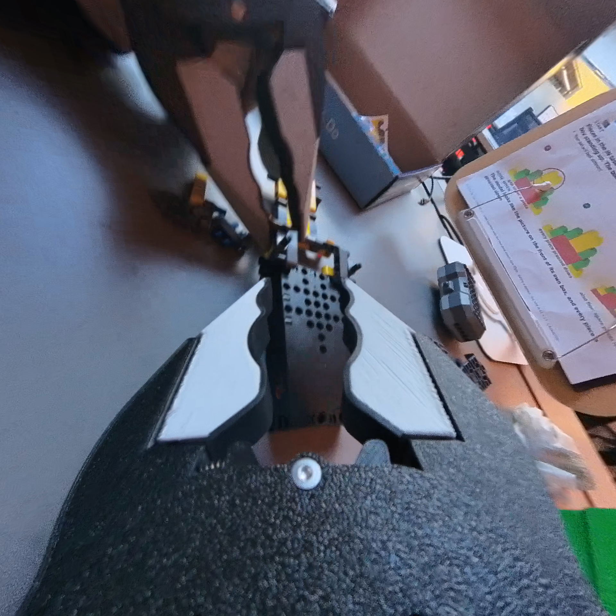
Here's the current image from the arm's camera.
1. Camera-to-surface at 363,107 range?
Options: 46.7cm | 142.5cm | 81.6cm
46.7cm
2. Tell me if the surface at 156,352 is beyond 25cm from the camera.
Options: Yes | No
No
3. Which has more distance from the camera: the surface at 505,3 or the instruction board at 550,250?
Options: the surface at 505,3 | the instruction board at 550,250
the surface at 505,3
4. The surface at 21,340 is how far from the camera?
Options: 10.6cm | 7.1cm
10.6cm
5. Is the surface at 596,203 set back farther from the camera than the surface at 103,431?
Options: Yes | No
Yes
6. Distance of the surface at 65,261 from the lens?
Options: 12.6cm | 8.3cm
12.6cm
